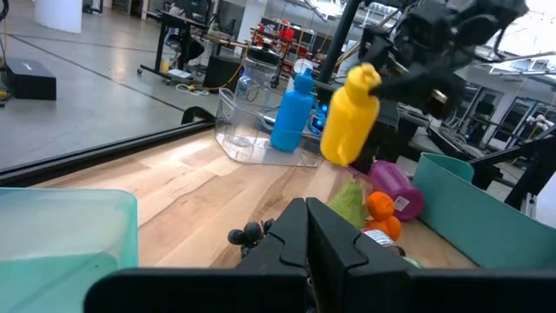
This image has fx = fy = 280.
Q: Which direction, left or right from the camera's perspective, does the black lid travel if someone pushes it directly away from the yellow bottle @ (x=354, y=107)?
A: Left
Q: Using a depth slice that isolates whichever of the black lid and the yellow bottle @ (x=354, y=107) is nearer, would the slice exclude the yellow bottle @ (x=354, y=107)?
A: No
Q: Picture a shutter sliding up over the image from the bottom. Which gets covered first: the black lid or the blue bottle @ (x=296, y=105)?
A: The blue bottle
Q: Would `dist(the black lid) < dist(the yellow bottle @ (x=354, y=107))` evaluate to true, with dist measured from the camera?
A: No
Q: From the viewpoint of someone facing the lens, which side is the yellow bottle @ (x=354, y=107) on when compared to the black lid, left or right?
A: Left
